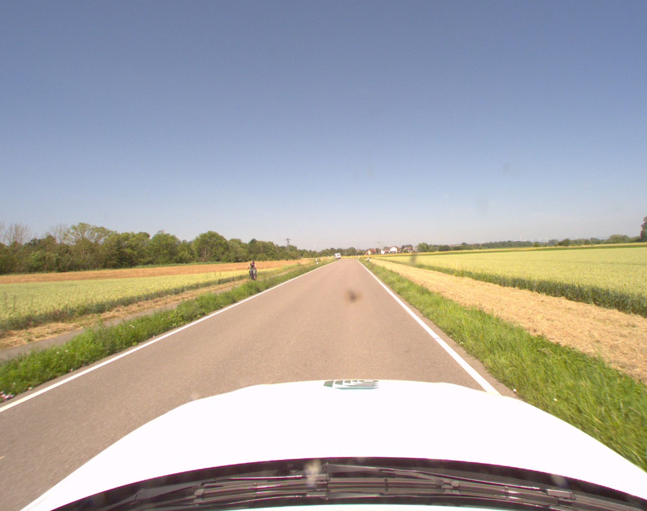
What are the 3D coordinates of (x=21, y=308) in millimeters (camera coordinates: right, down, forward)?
(-10069, 1753, 12099)

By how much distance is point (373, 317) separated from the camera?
786cm

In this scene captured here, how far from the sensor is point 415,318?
763cm

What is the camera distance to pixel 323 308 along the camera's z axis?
9.48 meters

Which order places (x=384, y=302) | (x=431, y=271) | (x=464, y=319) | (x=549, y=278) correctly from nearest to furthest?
1. (x=464, y=319)
2. (x=384, y=302)
3. (x=549, y=278)
4. (x=431, y=271)

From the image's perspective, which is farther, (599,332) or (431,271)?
(431,271)

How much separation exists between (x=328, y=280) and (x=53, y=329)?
40.4ft

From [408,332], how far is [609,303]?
27.1 ft

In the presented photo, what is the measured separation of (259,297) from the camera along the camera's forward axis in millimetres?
13415

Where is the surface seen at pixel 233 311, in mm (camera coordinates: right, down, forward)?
(-2630, 1624, 10207)

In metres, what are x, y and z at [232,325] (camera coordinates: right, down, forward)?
(-2.05, 1.57, 7.90)

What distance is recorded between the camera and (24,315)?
10534mm

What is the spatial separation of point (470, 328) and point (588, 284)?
28.5ft

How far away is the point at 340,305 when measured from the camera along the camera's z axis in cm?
998

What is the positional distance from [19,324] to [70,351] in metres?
6.48

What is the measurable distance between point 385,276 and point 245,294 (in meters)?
7.59

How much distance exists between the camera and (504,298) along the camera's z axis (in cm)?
1236

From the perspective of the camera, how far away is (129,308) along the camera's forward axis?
13.9 m

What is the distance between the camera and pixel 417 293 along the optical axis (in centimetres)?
1034

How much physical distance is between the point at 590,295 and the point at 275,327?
10698 millimetres

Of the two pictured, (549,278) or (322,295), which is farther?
(549,278)

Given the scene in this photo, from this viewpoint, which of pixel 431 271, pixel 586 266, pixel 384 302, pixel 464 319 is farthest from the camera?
pixel 431 271

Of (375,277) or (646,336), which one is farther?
(375,277)
